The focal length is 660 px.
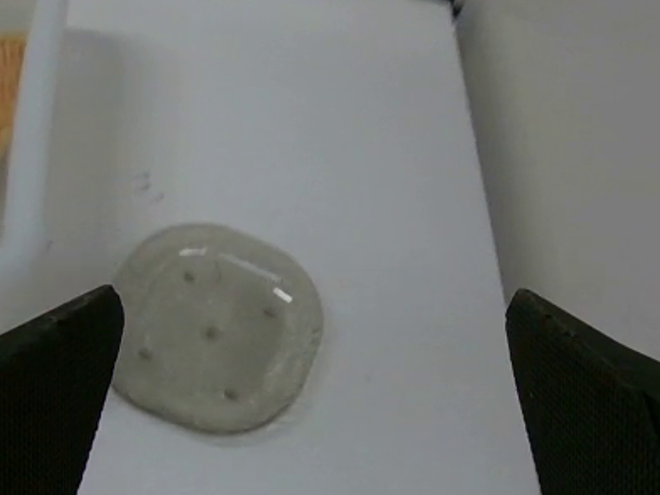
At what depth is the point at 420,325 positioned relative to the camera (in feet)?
1.660

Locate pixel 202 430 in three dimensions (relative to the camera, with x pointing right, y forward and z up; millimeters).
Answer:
(-81, 428, -116)

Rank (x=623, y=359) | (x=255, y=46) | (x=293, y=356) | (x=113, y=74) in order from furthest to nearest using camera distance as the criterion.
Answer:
(x=255, y=46), (x=113, y=74), (x=293, y=356), (x=623, y=359)

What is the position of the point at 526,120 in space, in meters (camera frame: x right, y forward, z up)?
(0.176, 0.585, 0.114)

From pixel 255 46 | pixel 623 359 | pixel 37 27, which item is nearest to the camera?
pixel 623 359

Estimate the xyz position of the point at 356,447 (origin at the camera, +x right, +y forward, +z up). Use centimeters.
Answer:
(1.8, 44.8, -13.3)

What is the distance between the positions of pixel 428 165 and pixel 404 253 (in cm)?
9.8

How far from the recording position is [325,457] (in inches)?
17.28

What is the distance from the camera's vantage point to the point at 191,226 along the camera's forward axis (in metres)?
0.497

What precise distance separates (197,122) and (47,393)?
457mm

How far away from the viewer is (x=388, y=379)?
1.566ft

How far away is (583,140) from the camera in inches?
19.66

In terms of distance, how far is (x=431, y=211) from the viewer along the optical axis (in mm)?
565

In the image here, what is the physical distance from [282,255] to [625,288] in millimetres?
244

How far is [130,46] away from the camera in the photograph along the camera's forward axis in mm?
569

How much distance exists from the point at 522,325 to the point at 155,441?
13.17 inches

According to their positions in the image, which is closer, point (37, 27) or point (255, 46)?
point (37, 27)

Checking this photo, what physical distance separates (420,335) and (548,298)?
115 mm

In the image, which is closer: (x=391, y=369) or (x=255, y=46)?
(x=391, y=369)

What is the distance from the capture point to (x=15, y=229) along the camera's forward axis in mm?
332

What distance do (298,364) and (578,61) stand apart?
319 mm

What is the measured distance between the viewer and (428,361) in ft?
1.620
